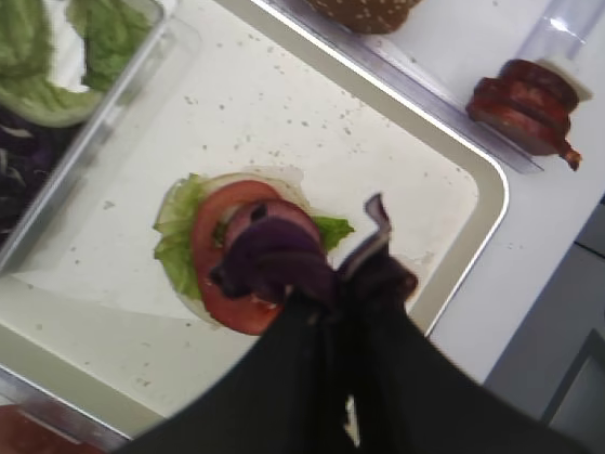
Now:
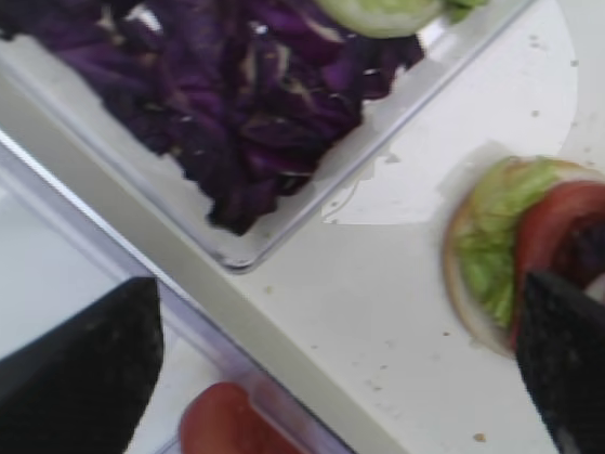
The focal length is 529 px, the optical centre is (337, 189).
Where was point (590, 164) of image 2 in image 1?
[257, 170]
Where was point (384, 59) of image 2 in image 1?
[73, 137]
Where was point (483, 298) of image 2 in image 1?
[178, 284]
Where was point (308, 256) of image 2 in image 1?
[67, 290]
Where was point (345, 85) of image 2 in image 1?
[48, 162]
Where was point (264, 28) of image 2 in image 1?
out of view
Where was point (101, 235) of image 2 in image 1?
out of view
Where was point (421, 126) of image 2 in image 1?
[124, 176]
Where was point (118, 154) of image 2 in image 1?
out of view
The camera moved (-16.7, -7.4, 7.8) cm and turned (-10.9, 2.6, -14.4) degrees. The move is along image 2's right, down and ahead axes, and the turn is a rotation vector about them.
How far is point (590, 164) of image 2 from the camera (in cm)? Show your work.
In image 1: (257, 170)
Lens distortion: small
With the camera's turn undone = (257, 170) rotated by (10.9, -2.6, 14.4) degrees = (250, 44)
Shift in x = 250 − 590 = -340 px
Pixels from centre = 250 − 337 = -87 px
Depth = (focal length × move right − pixels from centre × move ahead) ÷ shift = (529 × (-16.7) − (-87) × 7.8) ÷ (-340) = (-8834.3 − (-678.6)) ÷ (-340) = -8155.7 ÷ (-340) = 24.0 cm
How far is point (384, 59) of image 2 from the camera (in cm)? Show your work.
In image 1: (73, 137)
Lens distortion: small
With the camera's turn undone = (73, 137) rotated by (10.9, -2.6, 14.4) degrees = (64, -43)
Shift in x = 64 − 384 = -320 px
Pixels from centre = 64 − 337 = -273 px
Depth = (focal length × move right − pixels from centre × move ahead) ÷ shift = (529 × (-16.7) − (-273) × 7.8) ÷ (-320) = (-8834.3 − (-2129.4)) ÷ (-320) = -6704.9 ÷ (-320) = 21.0 cm
